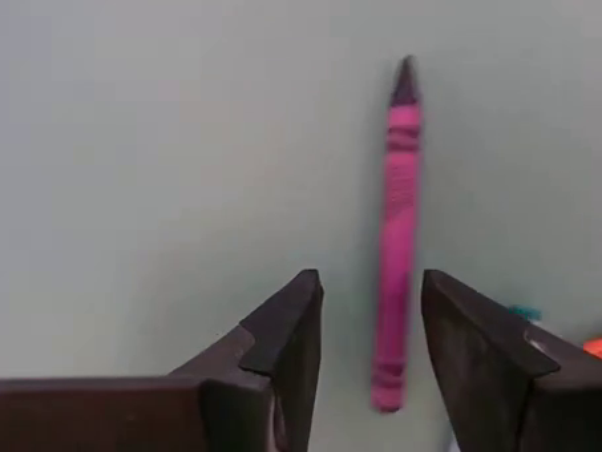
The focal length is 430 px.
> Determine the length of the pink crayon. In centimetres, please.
9.3
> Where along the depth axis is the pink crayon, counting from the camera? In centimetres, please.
10.9
